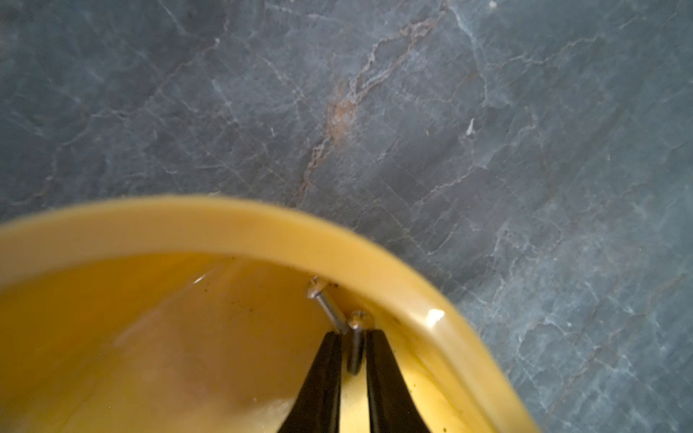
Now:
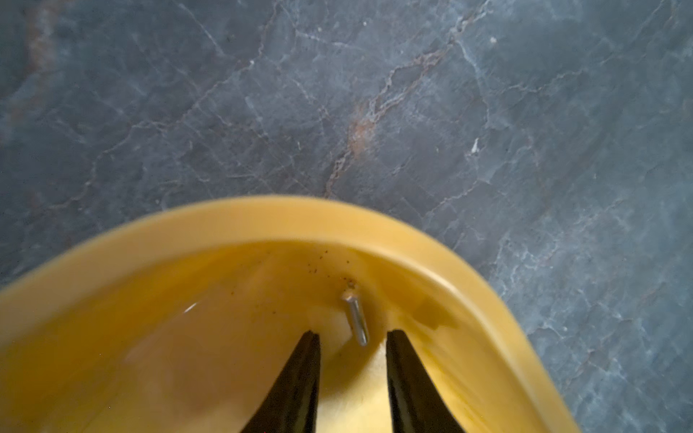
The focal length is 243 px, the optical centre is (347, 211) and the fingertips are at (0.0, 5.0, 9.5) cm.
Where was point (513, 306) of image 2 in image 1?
[511, 302]
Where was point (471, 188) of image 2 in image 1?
[465, 174]
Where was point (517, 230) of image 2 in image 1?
[517, 220]
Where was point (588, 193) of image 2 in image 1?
[600, 177]
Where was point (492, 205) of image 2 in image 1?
[489, 192]
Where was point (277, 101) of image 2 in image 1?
[247, 83]
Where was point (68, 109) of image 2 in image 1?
[22, 99]
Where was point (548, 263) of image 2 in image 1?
[552, 255]
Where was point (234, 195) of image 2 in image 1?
[204, 188]
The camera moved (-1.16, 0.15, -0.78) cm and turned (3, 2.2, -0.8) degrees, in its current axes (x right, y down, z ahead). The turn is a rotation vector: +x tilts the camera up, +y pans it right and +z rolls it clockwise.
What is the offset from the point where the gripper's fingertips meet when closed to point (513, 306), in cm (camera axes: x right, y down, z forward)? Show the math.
Match in image 1: (511, 302)
Lens distortion: small
Without the rotation = (511, 302) rotated by (-3, -2.2, 0.8) degrees = (500, 317)
Parallax in x = 500 - 513 = -13 px
Pixels from centre = 500 - 347 = 153 px
Depth = (focal length * move right - pixels from centre * move ahead) / parallax = (243 * (-1.16) - 153 * (-0.78)) / (-13) = (-281.88 - (-119.34)) / (-13) = -162.54 / (-13) = 12.5 cm
Right of the camera: about 8.5 cm
Down from the camera: about 4.6 cm
Offset = (right, down, depth) - fingertips = (8.5, 4.6, 12.5) - (0.0, 5.0, 9.5) = (8.5, -0.4, 3.0) cm
Would the fingertips close on that exact spot? no
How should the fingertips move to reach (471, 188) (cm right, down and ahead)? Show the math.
Match in image 1: (465, 174)
Lens distortion: small
Without the rotation = (465, 174) rotated by (-3, -2.2, 0.8) degrees = (453, 189)
Parallax in x = 453 - 471 = -18 px
Pixels from centre = 453 - 347 = 106 px
Depth = (focal length * move right - pixels from centre * move ahead) / parallax = (243 * (-1.16) - 106 * (-0.78)) / (-18) = (-281.88 - (-82.68)) / (-18) = -199.2 / (-18) = 11.1 cm
Right of the camera = (x - centre x) * depth / focal length = (471 - 347) * 11.1 / 243 = 5.7 cm
Down from the camera = (y - centre y) * depth / focal length = (188 - 211) * 11.1 / 243 = -1.1 cm
Offset = (right, down, depth) - fingertips = (5.7, -1.1, 11.1) - (0.0, 5.0, 9.5) = (5.7, -6.1, 1.6) cm
Would the fingertips close on that exact spot? no
